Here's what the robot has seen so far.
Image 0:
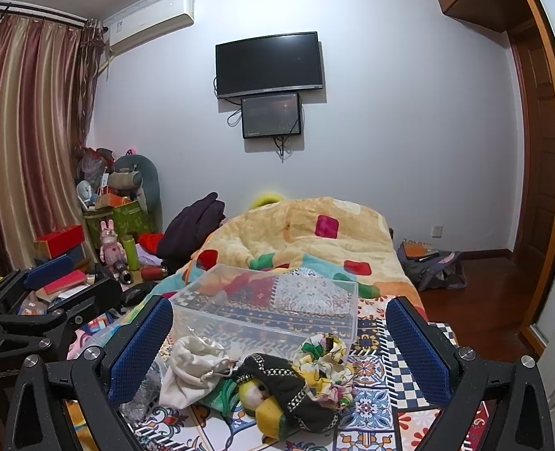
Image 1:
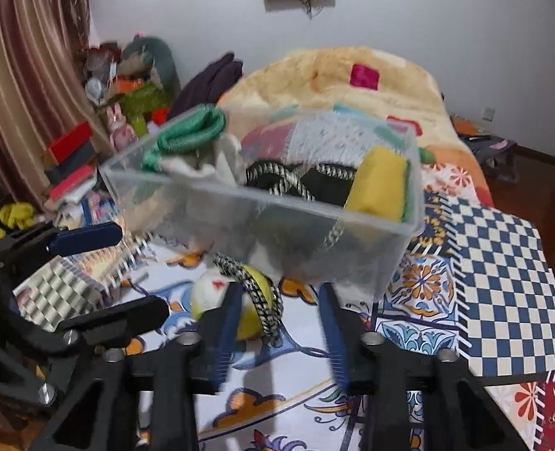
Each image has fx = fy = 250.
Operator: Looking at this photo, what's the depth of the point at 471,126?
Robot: 1.033 m
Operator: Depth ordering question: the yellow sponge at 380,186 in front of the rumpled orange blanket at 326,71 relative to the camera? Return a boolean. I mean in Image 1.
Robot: True
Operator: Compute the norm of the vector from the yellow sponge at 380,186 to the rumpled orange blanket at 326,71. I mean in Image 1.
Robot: 0.673 m
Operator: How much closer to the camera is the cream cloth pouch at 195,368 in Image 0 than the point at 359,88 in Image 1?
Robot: 0.384 m
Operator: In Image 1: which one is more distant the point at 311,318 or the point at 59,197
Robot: The point at 59,197
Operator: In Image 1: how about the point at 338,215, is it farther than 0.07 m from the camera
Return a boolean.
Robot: True
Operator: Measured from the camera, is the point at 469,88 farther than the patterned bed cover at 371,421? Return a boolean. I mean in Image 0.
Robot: True
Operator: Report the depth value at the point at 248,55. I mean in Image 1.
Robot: 1.371 m
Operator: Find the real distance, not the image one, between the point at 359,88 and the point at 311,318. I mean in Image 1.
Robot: 0.660 m
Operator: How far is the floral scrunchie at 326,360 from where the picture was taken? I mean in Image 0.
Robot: 0.234 m
